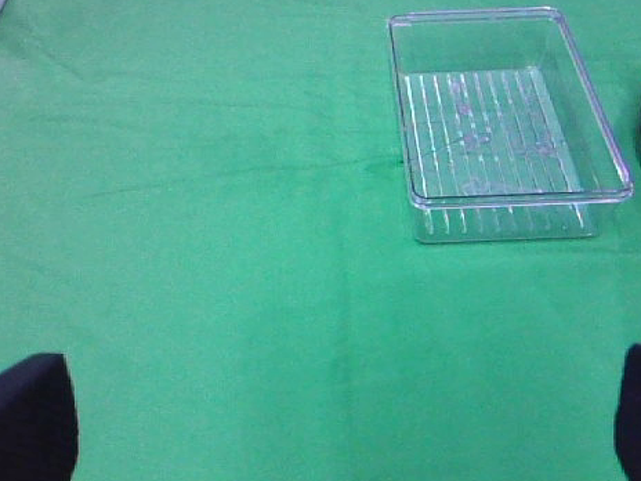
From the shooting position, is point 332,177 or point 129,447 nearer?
point 129,447

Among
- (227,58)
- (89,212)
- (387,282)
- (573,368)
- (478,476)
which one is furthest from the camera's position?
(227,58)

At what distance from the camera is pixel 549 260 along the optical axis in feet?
1.414

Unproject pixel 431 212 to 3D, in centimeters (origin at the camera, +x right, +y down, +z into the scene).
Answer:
(7.2, -1.8, 43.5)

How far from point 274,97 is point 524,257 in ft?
0.761

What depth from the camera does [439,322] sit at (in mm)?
407

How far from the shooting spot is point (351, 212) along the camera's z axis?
0.462 meters

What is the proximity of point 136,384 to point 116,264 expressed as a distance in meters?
0.087

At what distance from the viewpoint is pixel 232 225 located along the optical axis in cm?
45.9

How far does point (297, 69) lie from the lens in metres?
0.555

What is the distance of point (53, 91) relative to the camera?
0.550m

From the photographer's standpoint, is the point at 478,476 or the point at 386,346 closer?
the point at 478,476

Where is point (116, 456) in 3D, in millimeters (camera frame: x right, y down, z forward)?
(-107, 113, 369)

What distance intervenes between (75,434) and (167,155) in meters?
0.395

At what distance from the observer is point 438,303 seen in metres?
0.416

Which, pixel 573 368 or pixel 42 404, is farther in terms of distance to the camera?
pixel 573 368

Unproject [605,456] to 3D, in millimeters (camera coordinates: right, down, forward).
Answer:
(148, 112, 356)

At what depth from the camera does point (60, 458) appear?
0.117m

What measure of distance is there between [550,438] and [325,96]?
0.303 m

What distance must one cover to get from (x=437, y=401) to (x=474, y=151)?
7.73 inches

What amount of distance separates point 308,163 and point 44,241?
0.604 ft

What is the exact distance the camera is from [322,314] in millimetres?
414

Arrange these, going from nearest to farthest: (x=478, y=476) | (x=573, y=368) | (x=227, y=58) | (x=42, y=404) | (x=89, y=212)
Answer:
(x=42, y=404) < (x=478, y=476) < (x=573, y=368) < (x=89, y=212) < (x=227, y=58)
